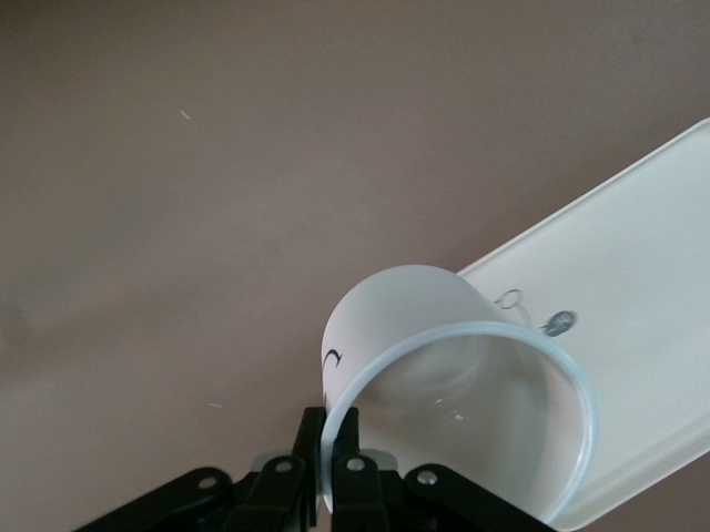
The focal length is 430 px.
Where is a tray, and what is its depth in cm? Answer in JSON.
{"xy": [607, 276], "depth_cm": 33.7}
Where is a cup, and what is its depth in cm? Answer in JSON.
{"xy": [467, 390], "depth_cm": 21.0}
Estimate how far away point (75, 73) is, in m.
0.34
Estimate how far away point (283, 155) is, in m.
0.34
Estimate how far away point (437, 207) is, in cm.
33.9
